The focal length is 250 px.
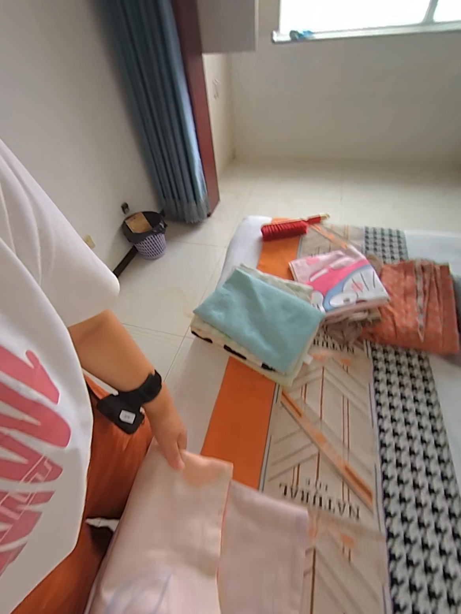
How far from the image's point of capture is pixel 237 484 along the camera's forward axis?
499 millimetres

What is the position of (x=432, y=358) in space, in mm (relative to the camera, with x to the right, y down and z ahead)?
(513, 132, 645)

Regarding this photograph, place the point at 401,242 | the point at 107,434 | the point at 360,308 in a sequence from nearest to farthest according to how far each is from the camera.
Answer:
the point at 107,434
the point at 360,308
the point at 401,242

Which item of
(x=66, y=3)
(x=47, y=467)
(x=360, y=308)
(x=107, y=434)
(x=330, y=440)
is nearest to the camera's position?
(x=47, y=467)

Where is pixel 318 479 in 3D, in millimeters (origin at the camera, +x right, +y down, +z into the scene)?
(175, 344, 505)

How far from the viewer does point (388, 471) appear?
19.90 inches

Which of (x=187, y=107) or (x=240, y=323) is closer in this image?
(x=240, y=323)

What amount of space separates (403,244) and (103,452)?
105.2cm

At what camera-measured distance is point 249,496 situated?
1.592 ft

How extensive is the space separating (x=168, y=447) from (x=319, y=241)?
2.700ft

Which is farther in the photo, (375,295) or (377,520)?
(375,295)

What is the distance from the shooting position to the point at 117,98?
1.248 meters

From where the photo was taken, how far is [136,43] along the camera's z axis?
1072 mm

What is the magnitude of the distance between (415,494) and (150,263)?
1615 mm

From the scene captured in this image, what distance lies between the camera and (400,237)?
2.983ft

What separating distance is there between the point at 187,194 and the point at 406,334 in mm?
1529

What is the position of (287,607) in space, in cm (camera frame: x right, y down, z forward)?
(8.8, 46.8, 39.5)

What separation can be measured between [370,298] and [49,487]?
0.732 metres

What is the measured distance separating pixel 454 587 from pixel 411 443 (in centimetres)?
20.5

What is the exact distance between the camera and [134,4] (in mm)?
962

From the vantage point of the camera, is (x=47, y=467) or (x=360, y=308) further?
(x=360, y=308)

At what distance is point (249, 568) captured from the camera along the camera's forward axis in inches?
16.62

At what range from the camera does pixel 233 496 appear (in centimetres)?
48.5
